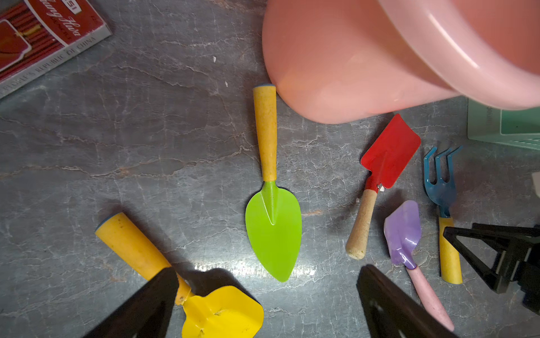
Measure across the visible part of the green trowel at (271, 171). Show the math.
Actual size ~ 20.6 cm
Edge pixels: (270, 84), (274, 277)
Size in the image = sqrt((274 - 270)**2 + (277 - 84)**2) = 193 px
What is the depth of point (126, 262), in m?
0.177
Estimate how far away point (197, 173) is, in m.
0.216
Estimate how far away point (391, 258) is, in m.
0.282
